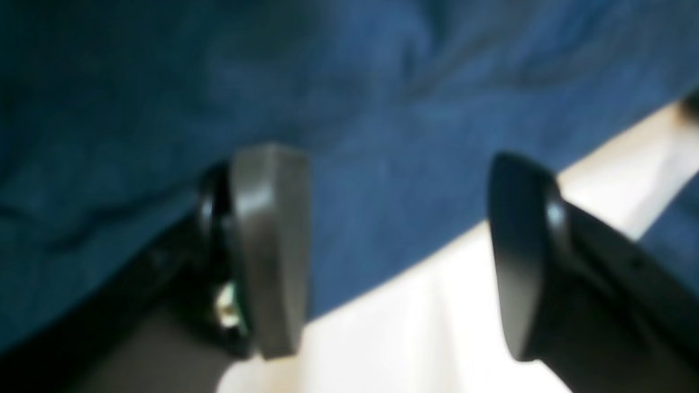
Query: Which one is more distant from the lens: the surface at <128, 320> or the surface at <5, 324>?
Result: the surface at <5, 324>
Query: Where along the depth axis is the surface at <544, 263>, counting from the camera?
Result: 79 millimeters
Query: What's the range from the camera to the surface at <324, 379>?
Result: 176 millimeters
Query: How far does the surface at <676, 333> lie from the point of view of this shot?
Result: 56 millimeters
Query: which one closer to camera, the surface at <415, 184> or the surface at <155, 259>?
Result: the surface at <155, 259>
